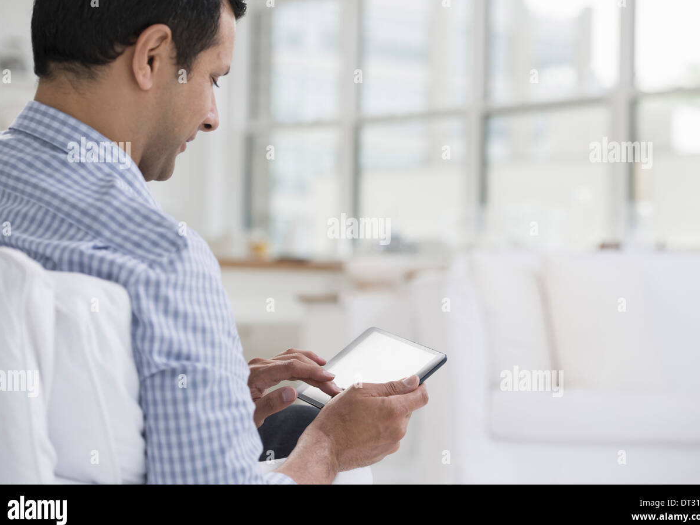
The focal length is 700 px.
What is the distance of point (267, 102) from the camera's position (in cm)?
542

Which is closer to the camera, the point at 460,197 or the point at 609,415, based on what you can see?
the point at 609,415

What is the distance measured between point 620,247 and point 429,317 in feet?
4.03

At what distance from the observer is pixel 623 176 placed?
13.2 feet

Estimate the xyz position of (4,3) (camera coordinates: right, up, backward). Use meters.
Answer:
(-2.08, 1.56, -4.26)

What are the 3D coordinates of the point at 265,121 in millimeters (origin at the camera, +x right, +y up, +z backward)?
(-653, 1083, -5414)

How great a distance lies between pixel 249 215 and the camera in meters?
5.52

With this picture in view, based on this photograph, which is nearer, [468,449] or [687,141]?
[468,449]

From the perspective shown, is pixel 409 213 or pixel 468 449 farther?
pixel 409 213

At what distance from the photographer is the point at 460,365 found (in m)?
2.03

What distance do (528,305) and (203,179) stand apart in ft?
12.0

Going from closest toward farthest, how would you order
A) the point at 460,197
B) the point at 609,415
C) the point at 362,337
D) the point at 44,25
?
1. the point at 44,25
2. the point at 362,337
3. the point at 609,415
4. the point at 460,197

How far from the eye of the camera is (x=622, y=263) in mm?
2292

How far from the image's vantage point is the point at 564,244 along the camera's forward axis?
4.21 meters

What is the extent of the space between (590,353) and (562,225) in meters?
2.24

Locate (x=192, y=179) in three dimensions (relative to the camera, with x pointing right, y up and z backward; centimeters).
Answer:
(-120, 63, -537)

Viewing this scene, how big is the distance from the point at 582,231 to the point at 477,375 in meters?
2.40

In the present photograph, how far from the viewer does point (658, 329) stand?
7.47 feet

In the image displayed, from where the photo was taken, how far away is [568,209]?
13.8ft

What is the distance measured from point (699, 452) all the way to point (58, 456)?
196cm

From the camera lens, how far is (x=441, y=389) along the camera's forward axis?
2.09 m

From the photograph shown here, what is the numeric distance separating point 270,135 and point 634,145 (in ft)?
8.71

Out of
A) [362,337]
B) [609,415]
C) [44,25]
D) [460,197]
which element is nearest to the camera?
[44,25]
